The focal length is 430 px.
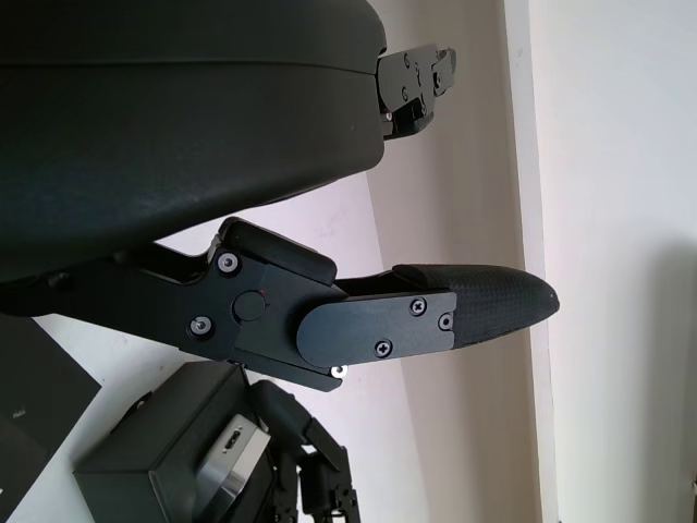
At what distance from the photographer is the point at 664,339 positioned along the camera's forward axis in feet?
1.959

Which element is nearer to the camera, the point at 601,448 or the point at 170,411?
the point at 170,411

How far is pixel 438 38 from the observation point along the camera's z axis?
0.564 meters

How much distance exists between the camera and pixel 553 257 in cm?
60.9

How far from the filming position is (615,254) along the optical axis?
22.96 inches

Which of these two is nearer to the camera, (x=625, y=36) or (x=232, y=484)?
(x=232, y=484)

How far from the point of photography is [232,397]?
0.672 feet

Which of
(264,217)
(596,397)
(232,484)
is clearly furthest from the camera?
(596,397)

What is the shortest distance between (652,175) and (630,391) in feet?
1.054

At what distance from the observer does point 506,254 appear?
2.044ft

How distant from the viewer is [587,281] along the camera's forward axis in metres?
0.605

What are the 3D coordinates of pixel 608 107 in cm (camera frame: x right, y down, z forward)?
(32.8, -18.9, 53.3)

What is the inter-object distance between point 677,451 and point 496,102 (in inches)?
23.18

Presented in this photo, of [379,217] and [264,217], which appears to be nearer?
[264,217]

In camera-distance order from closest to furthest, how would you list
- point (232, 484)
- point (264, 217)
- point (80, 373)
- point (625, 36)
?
point (80, 373), point (232, 484), point (264, 217), point (625, 36)

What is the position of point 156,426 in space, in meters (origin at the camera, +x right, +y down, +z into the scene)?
(-0.080, 0.070, 0.177)

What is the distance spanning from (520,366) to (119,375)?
615 millimetres

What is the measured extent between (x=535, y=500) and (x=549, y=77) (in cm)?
68.0

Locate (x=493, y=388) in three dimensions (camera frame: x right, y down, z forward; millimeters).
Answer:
(237, 213, 692)

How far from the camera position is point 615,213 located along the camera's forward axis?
22.35 inches

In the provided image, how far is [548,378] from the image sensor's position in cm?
62.7

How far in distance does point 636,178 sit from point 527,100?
175 mm

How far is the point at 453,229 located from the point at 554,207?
0.140 meters
